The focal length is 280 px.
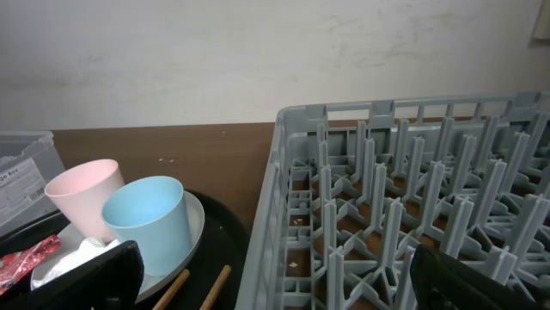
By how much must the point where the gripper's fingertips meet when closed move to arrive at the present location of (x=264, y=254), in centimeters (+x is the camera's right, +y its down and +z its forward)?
(-0.6, 3.5, 10.0)

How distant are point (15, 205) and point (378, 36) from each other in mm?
635

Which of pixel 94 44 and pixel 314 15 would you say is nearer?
pixel 314 15

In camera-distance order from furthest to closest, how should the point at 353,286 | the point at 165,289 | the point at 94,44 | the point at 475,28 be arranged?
the point at 94,44 → the point at 475,28 → the point at 165,289 → the point at 353,286

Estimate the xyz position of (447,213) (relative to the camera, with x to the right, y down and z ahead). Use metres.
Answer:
(0.200, 0.068, 0.317)

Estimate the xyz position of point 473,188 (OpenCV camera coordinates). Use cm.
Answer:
(25.9, 4.3, 35.5)

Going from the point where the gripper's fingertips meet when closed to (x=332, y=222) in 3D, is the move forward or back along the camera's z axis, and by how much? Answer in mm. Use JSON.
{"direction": "forward", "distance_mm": 147}

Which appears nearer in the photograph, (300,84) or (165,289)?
(165,289)

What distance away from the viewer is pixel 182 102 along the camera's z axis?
2.137 ft

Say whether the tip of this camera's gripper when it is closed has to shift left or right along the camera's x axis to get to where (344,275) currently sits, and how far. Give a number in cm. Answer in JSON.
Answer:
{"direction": "right", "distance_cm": 6.7}

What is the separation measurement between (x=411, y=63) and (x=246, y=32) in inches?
12.90

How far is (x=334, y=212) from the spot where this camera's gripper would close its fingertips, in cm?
15.4

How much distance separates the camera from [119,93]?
66.6 centimetres

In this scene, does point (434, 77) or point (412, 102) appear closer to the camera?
point (412, 102)

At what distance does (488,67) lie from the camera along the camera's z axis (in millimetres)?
517

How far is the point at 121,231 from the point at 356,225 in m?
0.244

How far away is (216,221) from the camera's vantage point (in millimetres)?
356

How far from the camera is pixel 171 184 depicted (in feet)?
0.978

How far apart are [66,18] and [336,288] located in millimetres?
743

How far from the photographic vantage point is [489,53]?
50.6 centimetres

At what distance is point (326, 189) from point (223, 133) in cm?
37.5

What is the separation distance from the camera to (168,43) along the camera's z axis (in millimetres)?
590

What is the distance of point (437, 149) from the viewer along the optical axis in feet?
1.256

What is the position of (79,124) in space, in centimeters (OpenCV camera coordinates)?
(-51.0, -7.9, 73.0)

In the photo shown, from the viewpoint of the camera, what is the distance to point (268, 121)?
64.1 cm

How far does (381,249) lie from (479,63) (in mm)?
463

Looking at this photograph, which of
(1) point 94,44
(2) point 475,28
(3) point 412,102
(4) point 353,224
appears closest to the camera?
(4) point 353,224
